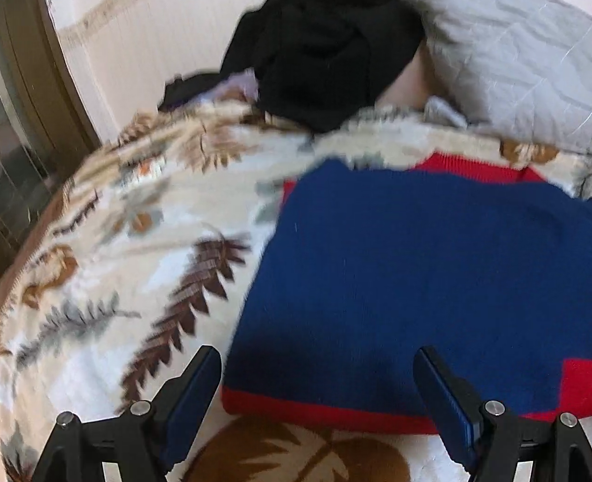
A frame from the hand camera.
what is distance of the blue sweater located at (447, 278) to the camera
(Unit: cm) 16.9 cm
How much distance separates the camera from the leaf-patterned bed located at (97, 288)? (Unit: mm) 264 mm
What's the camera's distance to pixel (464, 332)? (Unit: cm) 14.1 cm
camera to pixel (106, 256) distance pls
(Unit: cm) 30.0 cm
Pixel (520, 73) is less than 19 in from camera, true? yes
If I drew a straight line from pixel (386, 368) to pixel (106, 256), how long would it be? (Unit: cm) 33.2 cm
